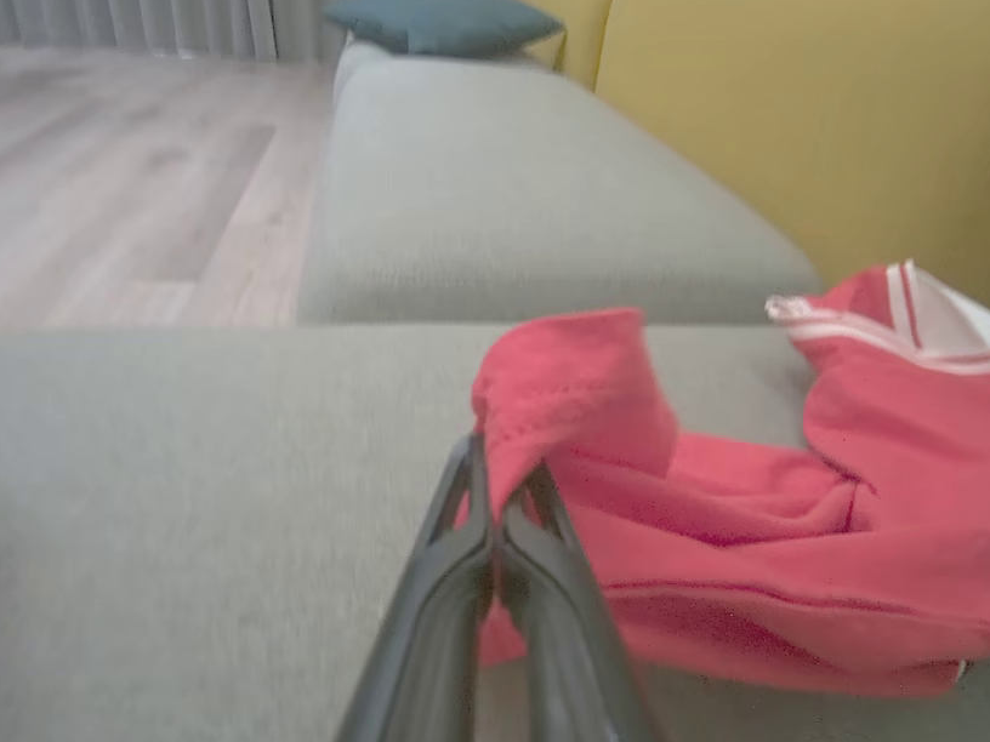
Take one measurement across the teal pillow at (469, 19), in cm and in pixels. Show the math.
Actual size: about 63.1 cm
Opposite edges: (325, 10), (561, 26)
Size in the image = sqrt((561 - 325)^2 + (26 - 10)^2) = 237 px
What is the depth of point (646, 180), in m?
0.75
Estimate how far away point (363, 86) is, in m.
1.12
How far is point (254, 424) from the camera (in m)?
0.30
